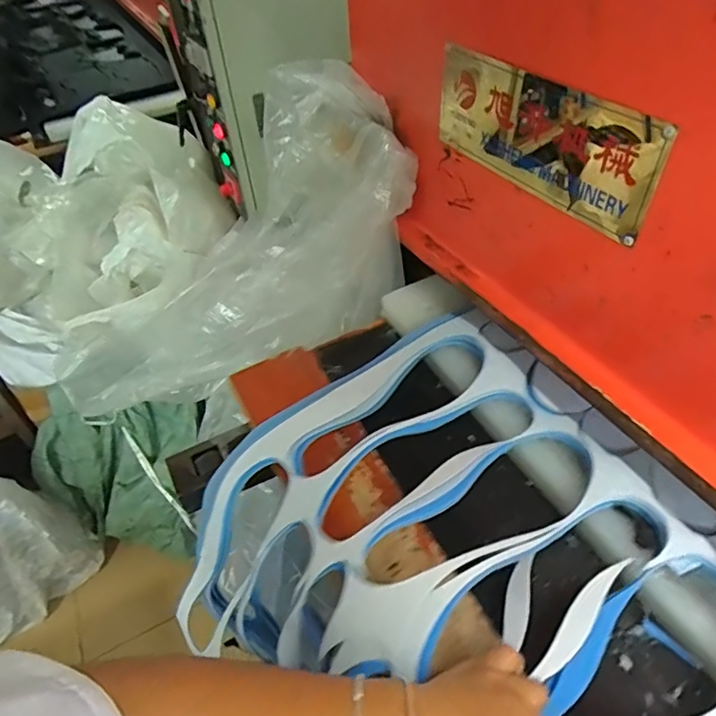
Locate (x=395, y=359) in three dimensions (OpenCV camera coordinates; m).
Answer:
(0.047, 0.002, 0.652)

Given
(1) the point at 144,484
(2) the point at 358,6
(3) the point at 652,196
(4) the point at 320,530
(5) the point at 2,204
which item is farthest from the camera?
(1) the point at 144,484

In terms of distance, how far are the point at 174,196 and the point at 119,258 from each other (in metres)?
0.179

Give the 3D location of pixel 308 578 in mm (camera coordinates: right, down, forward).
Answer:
(-46, 202, 474)

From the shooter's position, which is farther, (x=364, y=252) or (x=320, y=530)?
(x=364, y=252)

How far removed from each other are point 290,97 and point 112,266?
61.1 centimetres

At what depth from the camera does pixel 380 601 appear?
0.432 meters

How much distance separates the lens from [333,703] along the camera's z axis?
0.327 m

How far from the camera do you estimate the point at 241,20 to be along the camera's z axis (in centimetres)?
101.7

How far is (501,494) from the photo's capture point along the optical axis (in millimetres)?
558

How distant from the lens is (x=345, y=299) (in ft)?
2.467

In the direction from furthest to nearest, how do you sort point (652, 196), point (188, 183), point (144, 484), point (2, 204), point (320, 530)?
point (144, 484), point (188, 183), point (2, 204), point (320, 530), point (652, 196)

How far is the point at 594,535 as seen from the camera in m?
0.506

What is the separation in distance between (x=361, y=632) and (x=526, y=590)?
0.508ft

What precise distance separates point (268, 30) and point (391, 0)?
48.8 cm

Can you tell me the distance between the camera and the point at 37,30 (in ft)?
4.272

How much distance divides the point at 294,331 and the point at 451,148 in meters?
0.330

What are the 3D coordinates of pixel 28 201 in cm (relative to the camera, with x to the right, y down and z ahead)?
(-64.3, -30.6, 101.1)

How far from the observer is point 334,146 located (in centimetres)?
74.5

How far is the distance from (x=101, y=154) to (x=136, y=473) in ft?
2.506

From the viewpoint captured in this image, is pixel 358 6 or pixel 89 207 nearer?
pixel 358 6

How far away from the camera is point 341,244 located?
699 millimetres

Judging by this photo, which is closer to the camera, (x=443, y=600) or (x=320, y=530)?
(x=443, y=600)
